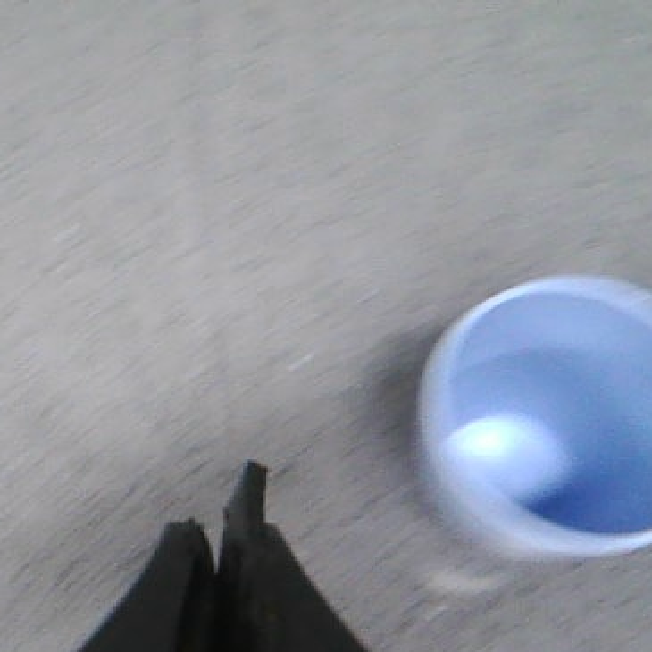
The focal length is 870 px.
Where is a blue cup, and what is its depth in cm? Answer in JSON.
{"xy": [581, 417], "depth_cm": 30.6}
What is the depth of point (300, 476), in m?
0.348
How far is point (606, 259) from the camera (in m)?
0.363
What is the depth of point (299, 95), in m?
0.401
